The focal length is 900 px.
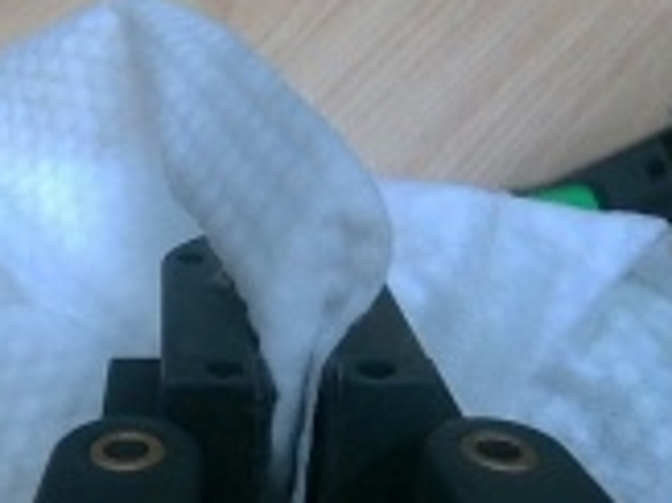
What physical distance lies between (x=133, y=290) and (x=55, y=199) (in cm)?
1.6

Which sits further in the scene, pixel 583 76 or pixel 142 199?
pixel 583 76

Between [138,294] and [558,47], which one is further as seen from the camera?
[558,47]

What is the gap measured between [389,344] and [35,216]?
0.185ft

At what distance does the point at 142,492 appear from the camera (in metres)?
0.06

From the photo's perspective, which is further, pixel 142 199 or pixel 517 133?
pixel 517 133

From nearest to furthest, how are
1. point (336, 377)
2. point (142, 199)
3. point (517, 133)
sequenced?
point (336, 377)
point (142, 199)
point (517, 133)

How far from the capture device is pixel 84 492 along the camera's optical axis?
0.204ft

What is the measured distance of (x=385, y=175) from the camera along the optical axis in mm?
197

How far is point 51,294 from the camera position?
11.3 centimetres

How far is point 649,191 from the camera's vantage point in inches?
5.60

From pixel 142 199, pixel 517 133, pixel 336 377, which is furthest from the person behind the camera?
pixel 517 133

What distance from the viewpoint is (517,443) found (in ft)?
0.24

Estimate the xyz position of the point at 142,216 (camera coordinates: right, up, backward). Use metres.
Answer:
(-0.024, 0.004, -0.110)

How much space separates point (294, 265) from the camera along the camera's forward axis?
0.276ft

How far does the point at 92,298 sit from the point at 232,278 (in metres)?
0.03

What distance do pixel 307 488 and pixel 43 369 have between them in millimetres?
48

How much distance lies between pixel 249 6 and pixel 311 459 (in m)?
0.16

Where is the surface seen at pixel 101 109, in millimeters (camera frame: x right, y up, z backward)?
(-29, 18, -108)

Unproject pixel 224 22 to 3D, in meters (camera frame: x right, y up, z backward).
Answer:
(-0.027, 0.055, -0.217)

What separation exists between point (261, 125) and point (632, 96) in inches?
5.42

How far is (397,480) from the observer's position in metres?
0.08

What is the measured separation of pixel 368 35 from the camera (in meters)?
0.22
